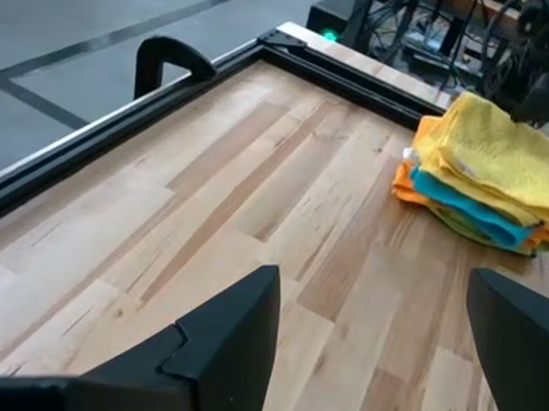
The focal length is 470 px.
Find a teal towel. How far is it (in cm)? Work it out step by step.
Pixel: (508, 234)
Edge pixels: (412, 182), (524, 241)
Apparent size = √((524 - 412)² + (241 - 182)²) = 127 px
Actual size ≈ 13.5 cm
Depth = focal length × actual size / apparent size = 470 × 13.5 / 127 = 50.0 cm
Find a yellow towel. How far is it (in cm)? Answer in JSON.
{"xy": [492, 157], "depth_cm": 51.8}
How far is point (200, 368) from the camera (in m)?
0.060
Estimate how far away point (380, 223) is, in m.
0.510
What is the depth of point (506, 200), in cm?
48.4
